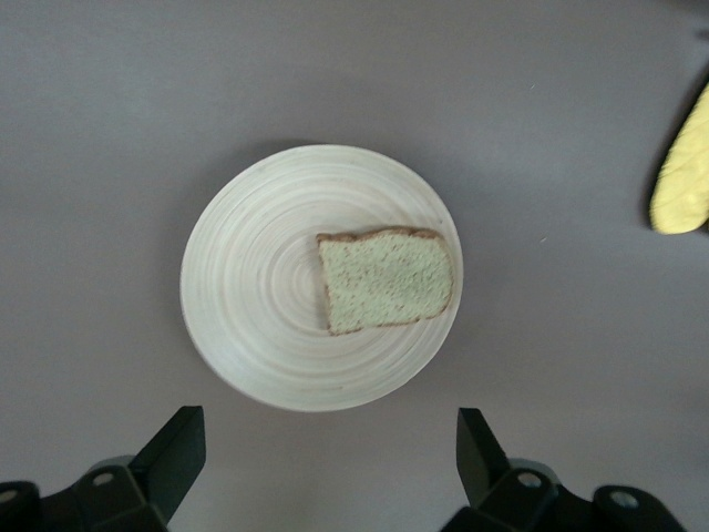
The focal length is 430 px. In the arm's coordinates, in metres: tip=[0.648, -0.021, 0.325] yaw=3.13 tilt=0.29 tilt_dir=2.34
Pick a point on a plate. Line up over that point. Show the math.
Plate: pixel (255, 276)
Where the gripper would land: (287, 245)
Gap right in the picture ≈ -0.038 m
Gap up in the picture ≈ -0.031 m
Picture right, in the arm's axes = (cos(yaw), sin(yaw)) = (cos(3.13), sin(3.13)) = (-1.000, 0.012)
Picture up, in the arm's axes = (-sin(yaw), cos(yaw)) = (-0.012, -1.000)
Move = gap right * picture right + gap up * picture up = -0.038 * (-1.000, 0.012) + (-0.031) * (-0.012, -1.000) = (0.038, 0.031) m
New position = tip + move = (0.648, -0.021) + (0.038, 0.031) = (0.686, 0.010) m
Length of the move = sqrt(0.038^2 + 0.031^2) = 0.049 m
Already lined up (within 0.02 m)? 0.049 >= 0.02, so no
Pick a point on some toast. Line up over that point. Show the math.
Toast: pixel (384, 278)
Where the gripper would land: (287, 245)
Gap right in the picture ≈ 0.103 m
Gap up in the picture ≈ -0.039 m
Picture right, in the arm's axes = (cos(yaw), sin(yaw)) = (cos(3.13), sin(3.13)) = (-1.000, 0.012)
Picture up, in the arm's axes = (-sin(yaw), cos(yaw)) = (-0.012, -1.000)
Move = gap right * picture right + gap up * picture up = 0.103 * (-1.000, 0.012) + (-0.039) * (-0.012, -1.000) = (-0.103, 0.040) m
New position = tip + move = (0.648, -0.021) + (-0.103, 0.040) = (0.545, 0.019) m
Length of the move = sqrt((-0.103)^2 + 0.040^2) = 0.110 m
Already lined up (within 0.02 m)? 0.110 >= 0.02, so no
